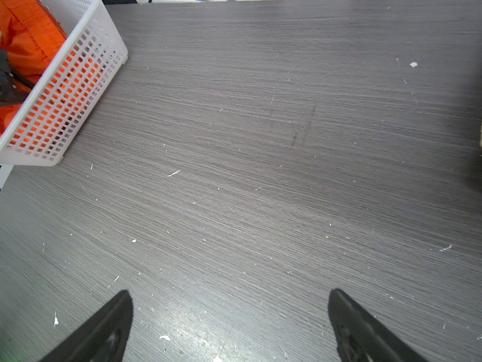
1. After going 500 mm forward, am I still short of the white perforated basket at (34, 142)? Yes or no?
no
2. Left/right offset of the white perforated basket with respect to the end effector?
left: 341 mm
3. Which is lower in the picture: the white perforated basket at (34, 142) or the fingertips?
the fingertips
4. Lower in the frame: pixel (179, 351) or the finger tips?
pixel (179, 351)
